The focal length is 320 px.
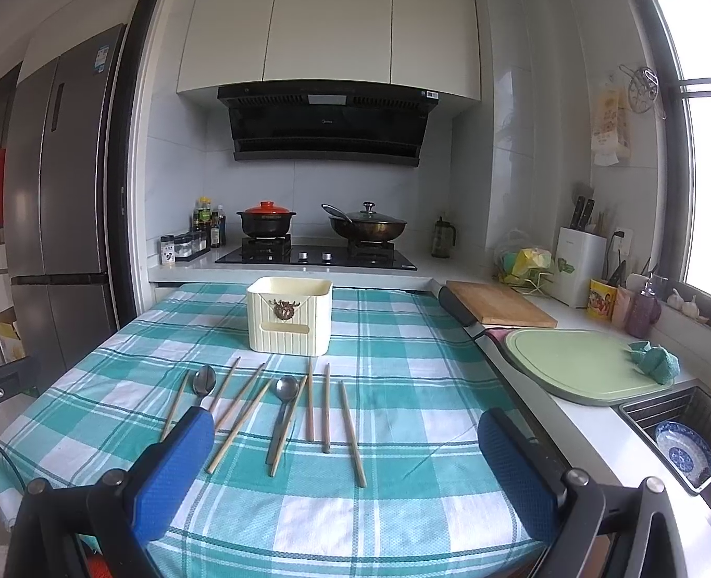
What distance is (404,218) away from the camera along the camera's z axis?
1585mm

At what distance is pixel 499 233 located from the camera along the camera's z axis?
1128 millimetres

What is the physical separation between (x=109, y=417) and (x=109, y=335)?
886 millimetres

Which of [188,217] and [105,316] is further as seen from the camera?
[188,217]

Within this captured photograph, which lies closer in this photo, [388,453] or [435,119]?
[388,453]

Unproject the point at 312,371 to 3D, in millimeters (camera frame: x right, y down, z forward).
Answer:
(-77, 150, 564)

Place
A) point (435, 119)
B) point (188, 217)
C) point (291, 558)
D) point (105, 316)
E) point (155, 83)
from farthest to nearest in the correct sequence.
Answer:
point (435, 119) > point (188, 217) > point (105, 316) > point (155, 83) > point (291, 558)

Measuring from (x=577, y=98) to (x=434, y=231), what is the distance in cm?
94.6

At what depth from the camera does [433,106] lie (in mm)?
1150

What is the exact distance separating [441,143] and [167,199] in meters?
1.32

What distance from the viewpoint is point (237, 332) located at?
699 mm

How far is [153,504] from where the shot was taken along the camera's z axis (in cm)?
5.7

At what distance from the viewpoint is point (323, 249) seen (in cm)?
140.7

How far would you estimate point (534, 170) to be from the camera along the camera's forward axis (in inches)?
41.05

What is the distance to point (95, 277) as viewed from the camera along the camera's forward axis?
0.94 m

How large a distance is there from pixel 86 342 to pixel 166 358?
0.89 meters

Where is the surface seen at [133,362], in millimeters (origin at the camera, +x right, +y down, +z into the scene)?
(-442, 138, 513)

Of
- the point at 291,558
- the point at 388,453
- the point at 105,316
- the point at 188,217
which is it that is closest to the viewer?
the point at 291,558

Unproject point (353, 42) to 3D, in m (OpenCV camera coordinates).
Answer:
(0.002, -0.998, 1.009)

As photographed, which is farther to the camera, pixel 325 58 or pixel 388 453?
pixel 325 58

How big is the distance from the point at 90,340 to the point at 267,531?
1.28 m

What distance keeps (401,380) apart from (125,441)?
46.4 centimetres

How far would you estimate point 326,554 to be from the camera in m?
0.23
